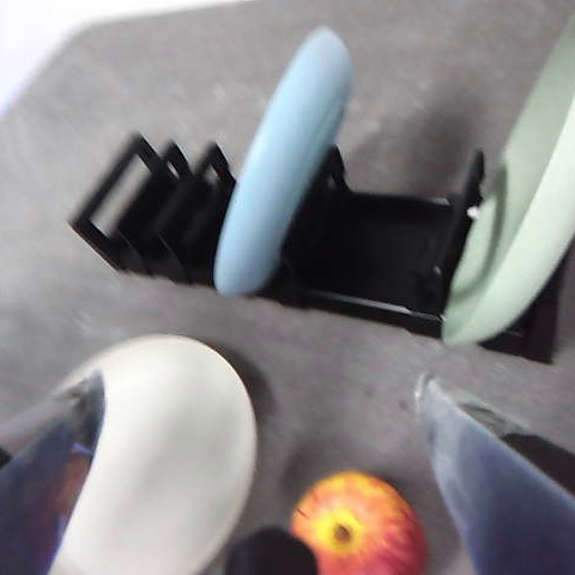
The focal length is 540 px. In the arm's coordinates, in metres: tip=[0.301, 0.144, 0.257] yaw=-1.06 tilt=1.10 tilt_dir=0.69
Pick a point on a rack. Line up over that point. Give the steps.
Rack: pixel (385, 256)
Going straight down, the gripper lands at: (381, 562)
Gap right in the image: about 0.028 m
Gap up in the image: about 0.231 m
Image right, in the arm's axes = (cos(yaw), sin(yaw)) = (cos(-1.06), sin(-1.06)) = (0.489, -0.872)
Image up, in the arm's axes = (-sin(yaw), cos(yaw)) = (0.872, 0.489)
Move = gap right * image right + gap up * image up = 0.028 * (0.489, -0.872) + 0.231 * (0.872, 0.489) = (0.215, 0.089) m
Target = tip + move = (0.301, 0.144) + (0.215, 0.089) = (0.516, 0.233) m
Distance to move = sqrt(0.215^2 + 0.089^2) = 0.233 m
Lined up before moving (within 0.02 m)? 0.233 >= 0.02, so no
